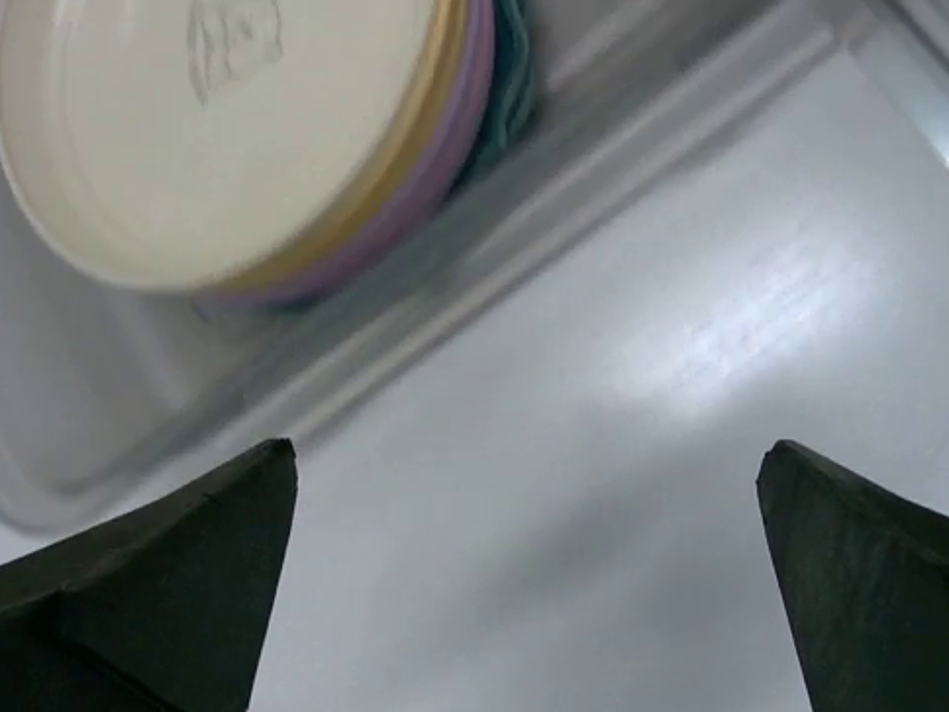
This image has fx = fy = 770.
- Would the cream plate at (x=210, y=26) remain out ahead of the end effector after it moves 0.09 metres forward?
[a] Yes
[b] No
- [a]
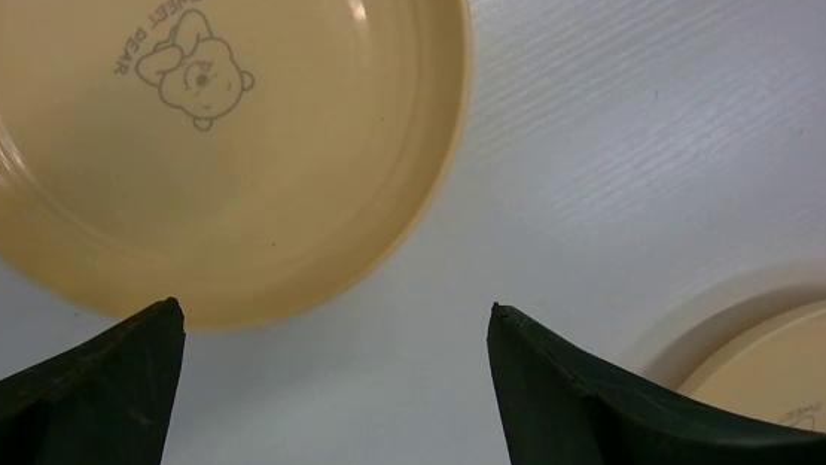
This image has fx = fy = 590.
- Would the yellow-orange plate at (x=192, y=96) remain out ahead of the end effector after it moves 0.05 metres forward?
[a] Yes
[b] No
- [a]
